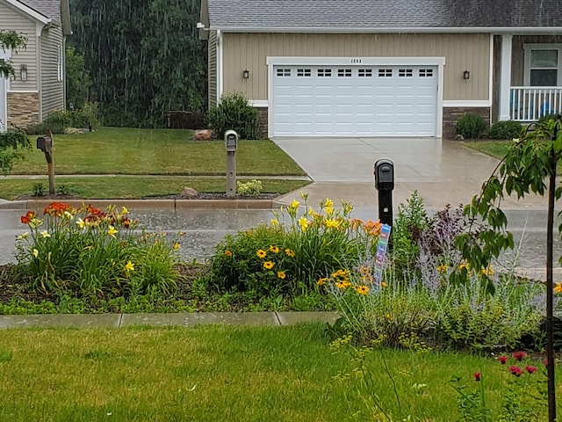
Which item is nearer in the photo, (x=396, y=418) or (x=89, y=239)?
(x=396, y=418)

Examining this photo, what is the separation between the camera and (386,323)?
5969mm

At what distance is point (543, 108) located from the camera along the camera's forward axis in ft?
92.5

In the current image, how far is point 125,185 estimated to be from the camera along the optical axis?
630 inches

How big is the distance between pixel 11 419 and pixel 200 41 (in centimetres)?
3917

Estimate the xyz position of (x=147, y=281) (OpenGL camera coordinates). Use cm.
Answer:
(-118, -62, -772)

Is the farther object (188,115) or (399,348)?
(188,115)

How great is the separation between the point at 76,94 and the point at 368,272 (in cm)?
3259

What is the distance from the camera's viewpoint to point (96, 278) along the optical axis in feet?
25.0

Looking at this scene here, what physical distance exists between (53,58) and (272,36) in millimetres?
9262

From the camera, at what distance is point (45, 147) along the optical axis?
47.8 ft

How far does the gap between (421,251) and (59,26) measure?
25.6 m

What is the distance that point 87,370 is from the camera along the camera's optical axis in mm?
5395

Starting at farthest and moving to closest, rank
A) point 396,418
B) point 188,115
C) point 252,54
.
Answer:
point 188,115 > point 252,54 > point 396,418

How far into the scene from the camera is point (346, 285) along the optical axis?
21.0 feet

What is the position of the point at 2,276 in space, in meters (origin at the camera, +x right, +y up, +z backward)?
(-2.59, -0.61, -8.12)

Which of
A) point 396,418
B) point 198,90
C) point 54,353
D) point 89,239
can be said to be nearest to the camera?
point 396,418

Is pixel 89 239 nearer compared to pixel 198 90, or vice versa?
pixel 89 239

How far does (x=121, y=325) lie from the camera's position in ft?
21.9

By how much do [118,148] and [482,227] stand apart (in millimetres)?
20431

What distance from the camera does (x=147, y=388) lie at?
16.5 feet

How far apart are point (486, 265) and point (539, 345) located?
2.72 metres

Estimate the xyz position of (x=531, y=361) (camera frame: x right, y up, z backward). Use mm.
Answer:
(1631, -980, -5684)
